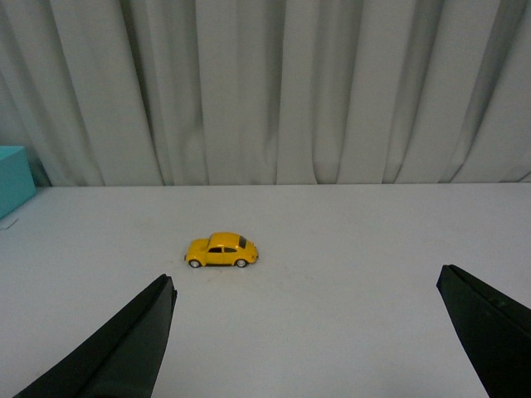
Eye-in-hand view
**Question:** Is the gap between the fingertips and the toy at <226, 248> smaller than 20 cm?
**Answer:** No.

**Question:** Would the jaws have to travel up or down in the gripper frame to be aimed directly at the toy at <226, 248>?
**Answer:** Down.

